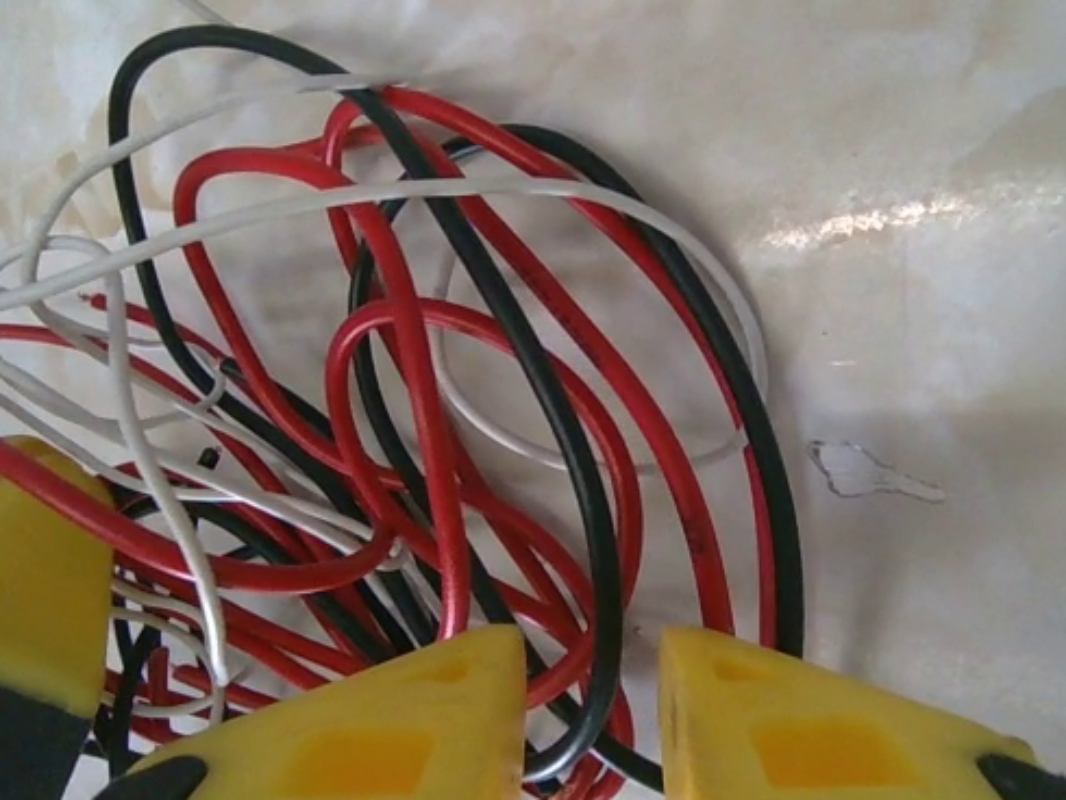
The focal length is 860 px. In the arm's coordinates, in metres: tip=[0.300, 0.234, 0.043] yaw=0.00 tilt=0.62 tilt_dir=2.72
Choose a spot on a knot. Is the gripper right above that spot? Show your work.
Knot: at (405, 318)
Going straight down, the gripper lands at: (634, 630)
Gap right in the image ≈ -0.033 m
Gap up in the image ≈ 0.035 m
Image right, in the arm's axes = (cos(yaw), sin(yaw)) = (cos(0.00), sin(0.00)) = (1.000, 0.000)
Image up, in the arm's axes = (-sin(yaw), cos(yaw)) = (0.000, 1.000)
Move = gap right × image right + gap up × image up = -0.033 × (1.000, 0.000) + 0.035 × (0.000, 1.000) = (-0.033, 0.035) m
New position = tip + move = (0.300, 0.234) + (-0.033, 0.035) = (0.267, 0.269) m
Length of the move = √((-0.033)² + 0.035²) = 0.048 m
Lined up (within 0.02 m)? 0.048 ≥ 0.02, so no
